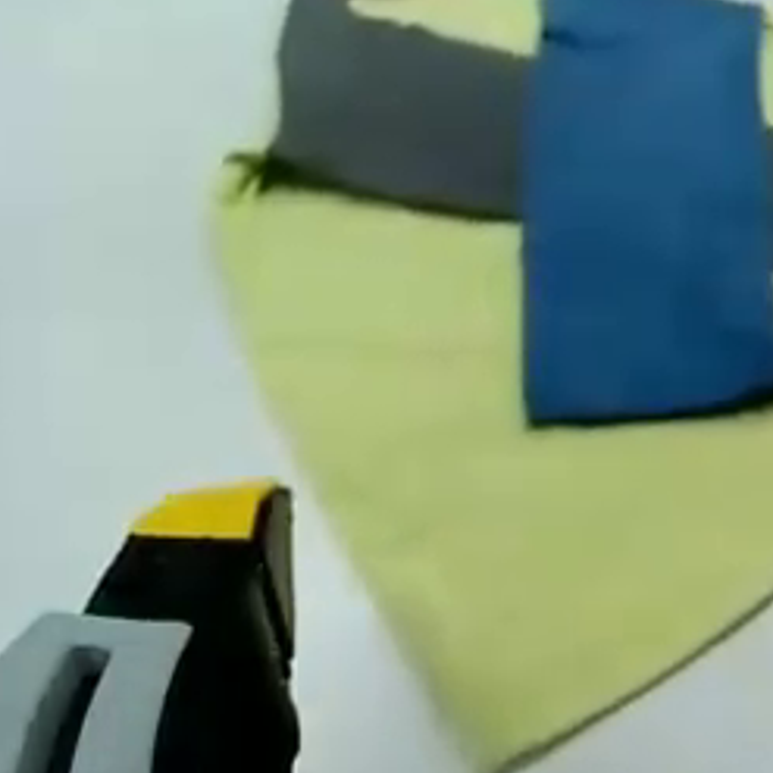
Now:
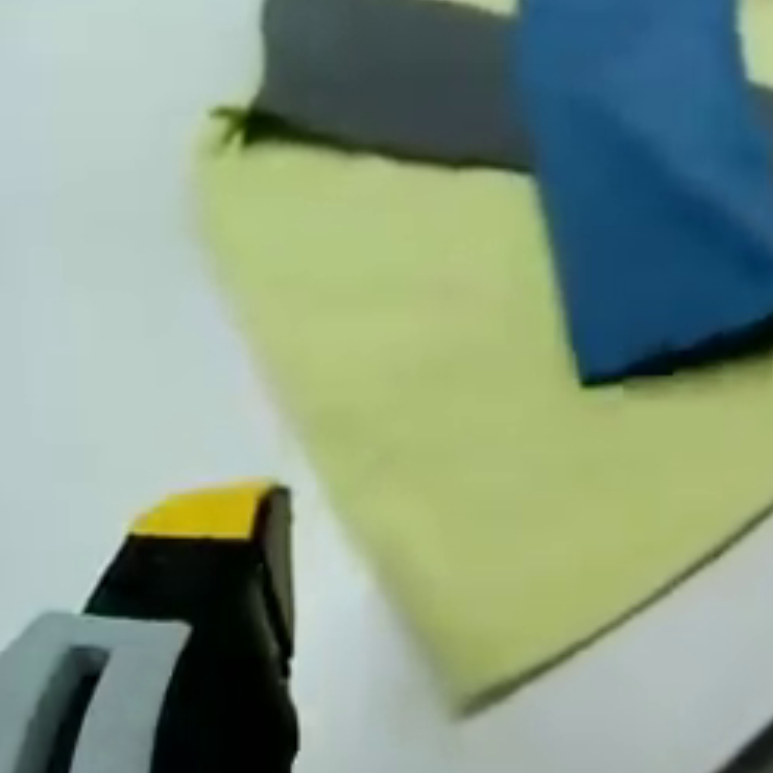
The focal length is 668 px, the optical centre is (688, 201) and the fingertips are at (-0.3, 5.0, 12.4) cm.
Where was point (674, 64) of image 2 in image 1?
[692, 107]
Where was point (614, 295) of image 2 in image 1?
[635, 348]
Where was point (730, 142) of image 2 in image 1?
[747, 188]
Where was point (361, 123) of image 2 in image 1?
[376, 170]
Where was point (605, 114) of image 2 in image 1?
[620, 157]
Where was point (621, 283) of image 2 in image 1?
[641, 335]
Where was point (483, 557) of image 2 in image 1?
[506, 619]
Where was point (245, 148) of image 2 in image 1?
[261, 196]
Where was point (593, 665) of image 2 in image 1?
[620, 729]
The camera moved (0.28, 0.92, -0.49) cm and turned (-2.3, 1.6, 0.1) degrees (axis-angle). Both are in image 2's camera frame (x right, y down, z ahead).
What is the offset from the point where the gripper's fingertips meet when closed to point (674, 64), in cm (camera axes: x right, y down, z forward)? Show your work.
In image 1: (692, 107)
Lens distortion: too large to triangulate
Depth ≈ 33.1 cm
Right of the camera = (x − centre x) × depth ÷ focal length = (674 − 688) × 33.1 ÷ 668 = -0.7 cm
Down from the camera = (y − centre y) × depth ÷ focal length = (64 − 201) × 33.1 ÷ 668 = -6.8 cm
From the fingertips = (right, down, depth) − fingertips = (-0.7, -6.8, 33.1) − (-0.3, 5.0, 12.4) = (-0.4, -11.8, 20.7) cm
If I closed now, would that point be between the fingertips? no
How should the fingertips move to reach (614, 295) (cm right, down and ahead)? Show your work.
In image 1: (635, 348)
Lens distortion: too large to triangulate
Depth ≈ 22.1 cm
Right of the camera = (x − centre x) × depth ÷ focal length = (614 − 688) × 22.1 ÷ 668 = -2.4 cm
Down from the camera = (y − centre y) × depth ÷ focal length = (295 − 201) × 22.1 ÷ 668 = 3.1 cm
From the fingertips = (right, down, depth) − fingertips = (-2.4, 3.1, 22.1) − (-0.3, 5.0, 12.4) = (-2.1, -1.9, 9.7) cm
If I closed now, would that point be between the fingertips? no
